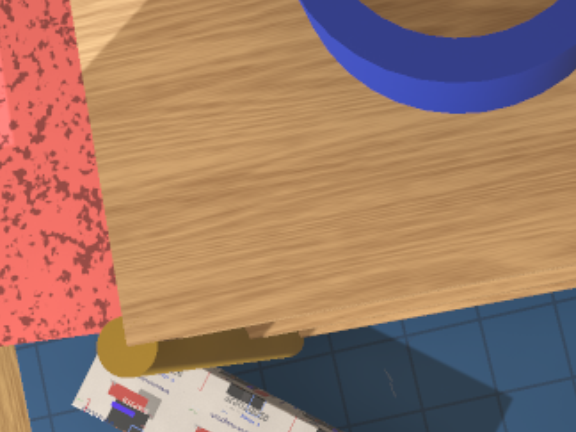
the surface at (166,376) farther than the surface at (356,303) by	32.1 cm
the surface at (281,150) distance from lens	39.0 cm
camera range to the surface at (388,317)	71.3 cm
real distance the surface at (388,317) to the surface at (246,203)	33.5 cm
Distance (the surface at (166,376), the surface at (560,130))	37.2 cm
